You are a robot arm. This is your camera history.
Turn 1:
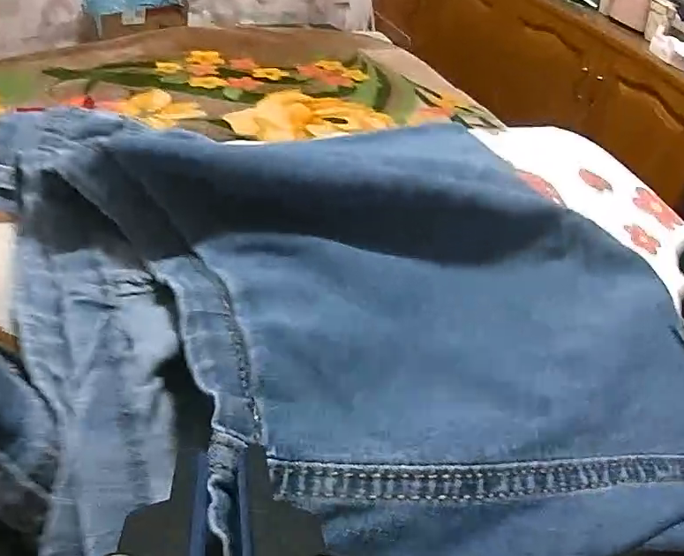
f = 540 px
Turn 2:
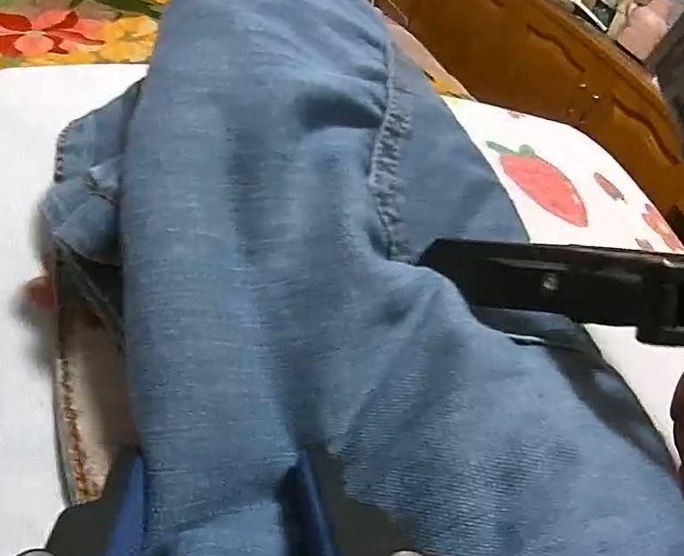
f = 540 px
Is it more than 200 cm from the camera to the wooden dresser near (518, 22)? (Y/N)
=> N.
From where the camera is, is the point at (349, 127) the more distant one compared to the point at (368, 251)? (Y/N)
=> Y.
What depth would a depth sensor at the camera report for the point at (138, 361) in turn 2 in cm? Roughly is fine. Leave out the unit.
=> 11
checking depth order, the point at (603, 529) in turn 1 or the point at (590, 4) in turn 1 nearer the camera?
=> point at (603, 529) in turn 1
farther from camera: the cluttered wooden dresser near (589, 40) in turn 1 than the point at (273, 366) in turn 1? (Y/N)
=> Y.
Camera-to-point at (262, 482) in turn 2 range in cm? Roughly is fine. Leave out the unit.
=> 11
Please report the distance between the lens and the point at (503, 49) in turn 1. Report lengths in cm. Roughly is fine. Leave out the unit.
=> 163
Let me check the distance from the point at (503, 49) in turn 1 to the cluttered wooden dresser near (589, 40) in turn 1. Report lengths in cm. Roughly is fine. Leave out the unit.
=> 34
